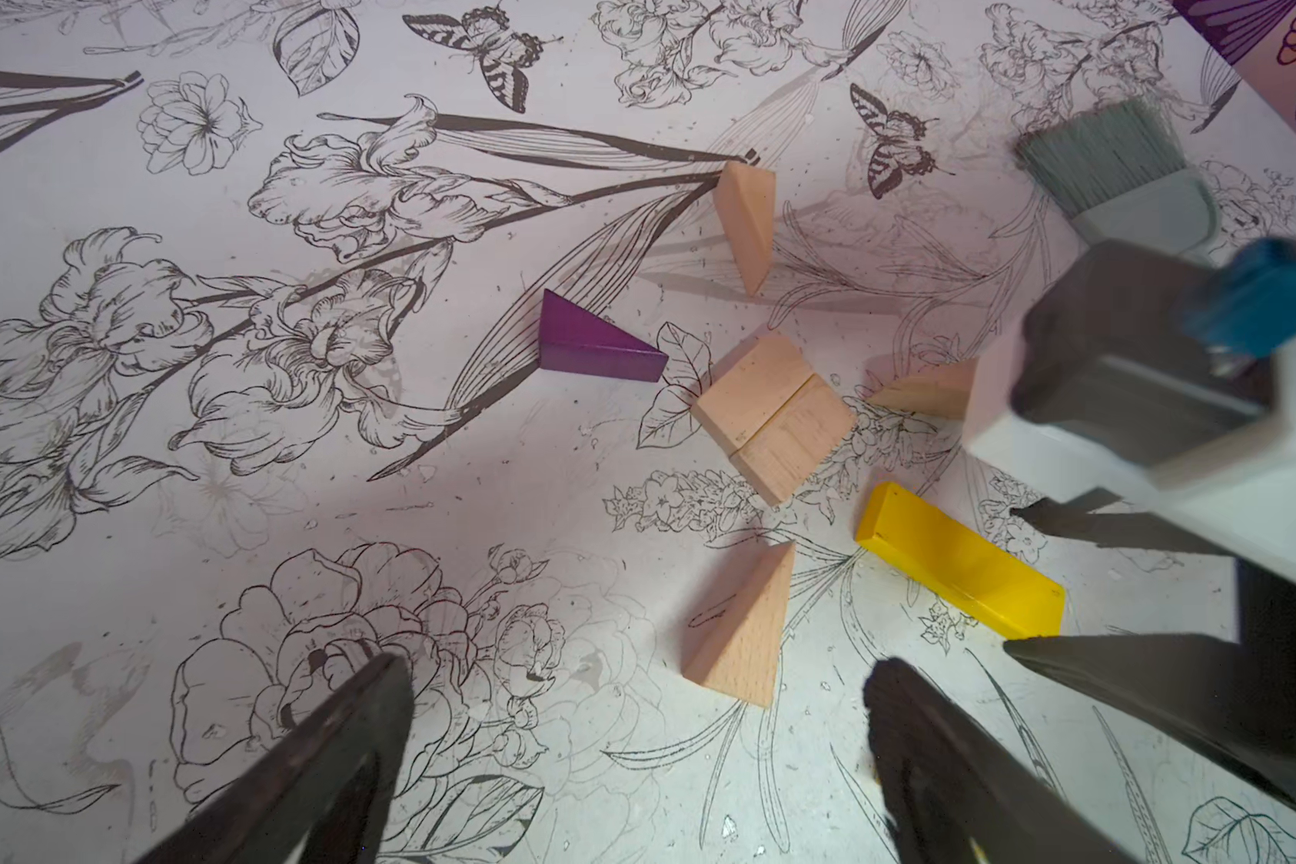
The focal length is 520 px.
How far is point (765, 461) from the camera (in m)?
0.238
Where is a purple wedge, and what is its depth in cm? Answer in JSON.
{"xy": [593, 342], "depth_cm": 22.8}
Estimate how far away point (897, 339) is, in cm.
29.1
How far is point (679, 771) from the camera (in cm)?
20.3
